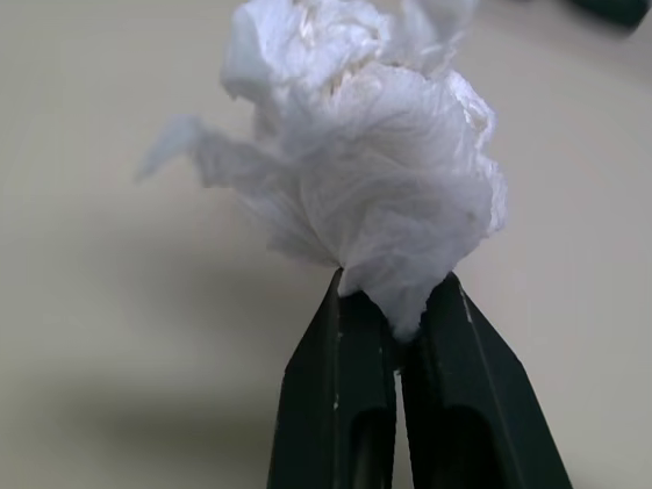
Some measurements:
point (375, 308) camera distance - 3 in.
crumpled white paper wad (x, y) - (364, 174)
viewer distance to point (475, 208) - 3 in.
